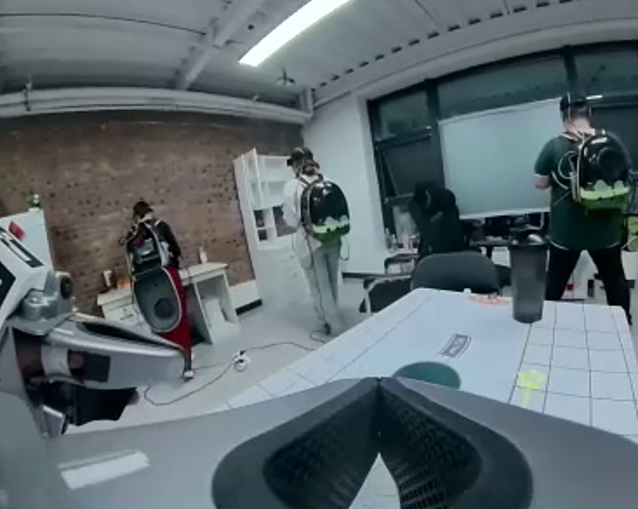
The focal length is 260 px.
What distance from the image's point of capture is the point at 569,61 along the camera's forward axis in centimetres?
152.6

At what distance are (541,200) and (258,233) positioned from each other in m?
3.333

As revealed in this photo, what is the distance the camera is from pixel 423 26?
2.005 metres

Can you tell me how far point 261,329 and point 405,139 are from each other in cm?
288.1

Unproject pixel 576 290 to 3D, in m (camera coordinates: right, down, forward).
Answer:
(2.201, 0.349, 1.593)

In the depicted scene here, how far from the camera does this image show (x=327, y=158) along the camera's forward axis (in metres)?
3.667

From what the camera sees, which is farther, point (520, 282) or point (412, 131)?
point (412, 131)

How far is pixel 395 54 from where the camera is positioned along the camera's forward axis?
254.4 cm

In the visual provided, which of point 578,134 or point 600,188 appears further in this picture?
point 578,134

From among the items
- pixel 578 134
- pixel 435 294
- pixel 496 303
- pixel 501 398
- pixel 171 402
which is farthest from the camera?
pixel 171 402

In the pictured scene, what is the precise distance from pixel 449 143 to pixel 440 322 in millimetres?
2931

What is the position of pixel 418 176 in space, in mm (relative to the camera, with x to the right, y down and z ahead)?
(1263, -1031, 3157)

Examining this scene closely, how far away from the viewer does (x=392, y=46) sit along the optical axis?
240.3cm

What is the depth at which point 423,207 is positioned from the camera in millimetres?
1887

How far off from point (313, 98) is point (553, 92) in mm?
3119

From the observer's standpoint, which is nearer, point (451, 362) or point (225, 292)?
point (451, 362)

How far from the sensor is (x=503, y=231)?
102.25 inches

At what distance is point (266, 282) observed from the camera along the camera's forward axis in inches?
131.69

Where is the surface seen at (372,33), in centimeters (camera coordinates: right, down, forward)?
(44.4, -228.8, 218.9)

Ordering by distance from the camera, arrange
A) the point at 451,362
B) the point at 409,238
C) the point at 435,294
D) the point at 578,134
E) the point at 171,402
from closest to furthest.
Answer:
the point at 451,362
the point at 435,294
the point at 578,134
the point at 171,402
the point at 409,238

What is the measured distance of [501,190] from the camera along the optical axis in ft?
8.010

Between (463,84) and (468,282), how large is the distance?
107.08 inches

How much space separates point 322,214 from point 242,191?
1.769m
